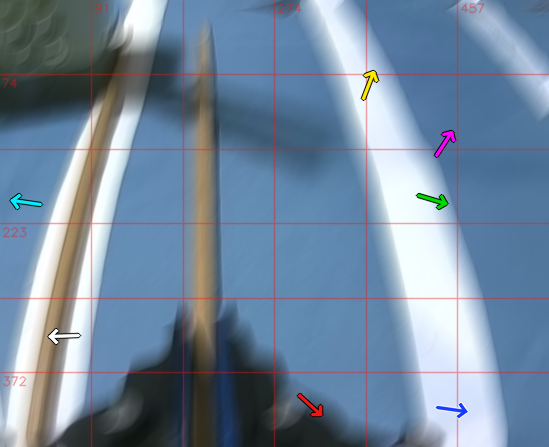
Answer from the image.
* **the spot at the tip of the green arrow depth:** 6.5 inches.
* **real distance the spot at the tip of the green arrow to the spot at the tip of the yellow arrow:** 3.7 inches.
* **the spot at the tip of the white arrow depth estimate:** 4.9 inches.
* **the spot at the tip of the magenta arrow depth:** 7.6 inches.
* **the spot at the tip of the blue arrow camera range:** 4.5 inches.
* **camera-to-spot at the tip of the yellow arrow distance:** 8.7 inches.
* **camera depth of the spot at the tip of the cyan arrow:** 6.5 inches.
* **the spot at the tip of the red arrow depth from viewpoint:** 2.9 inches.
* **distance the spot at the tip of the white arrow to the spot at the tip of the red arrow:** 3.9 inches.
